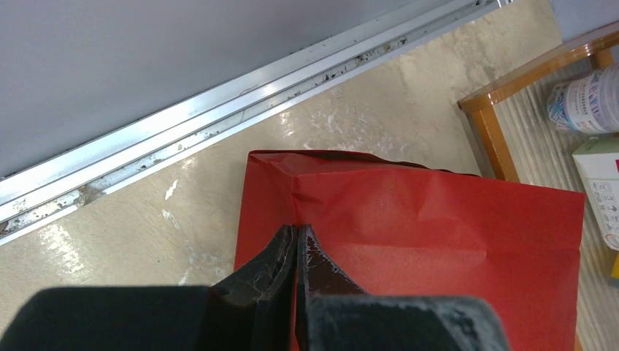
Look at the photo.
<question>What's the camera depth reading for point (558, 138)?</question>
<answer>The depth of point (558, 138) is 313mm.</answer>
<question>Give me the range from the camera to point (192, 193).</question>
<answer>Looking through the camera, point (192, 193) is about 223mm away.</answer>
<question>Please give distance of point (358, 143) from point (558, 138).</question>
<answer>The actual distance between point (358, 143) and point (558, 138) is close to 215mm.</answer>
